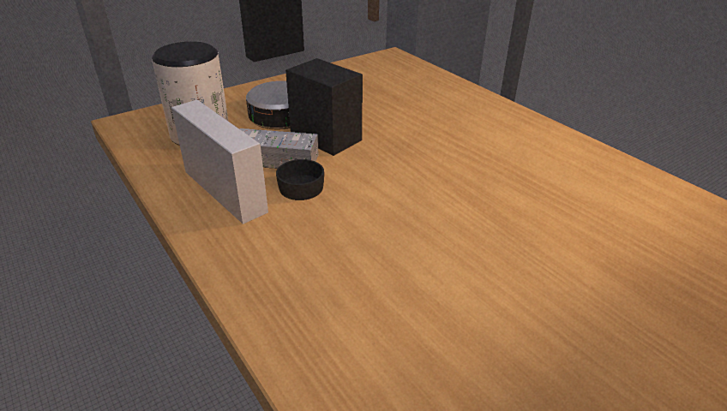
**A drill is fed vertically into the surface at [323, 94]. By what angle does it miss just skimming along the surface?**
0°.

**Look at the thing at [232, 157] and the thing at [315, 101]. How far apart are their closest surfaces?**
11.2 centimetres.

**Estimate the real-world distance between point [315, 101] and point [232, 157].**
16.5 centimetres.

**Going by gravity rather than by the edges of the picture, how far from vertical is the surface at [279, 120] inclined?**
0°.

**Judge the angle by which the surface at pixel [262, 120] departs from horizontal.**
90°.

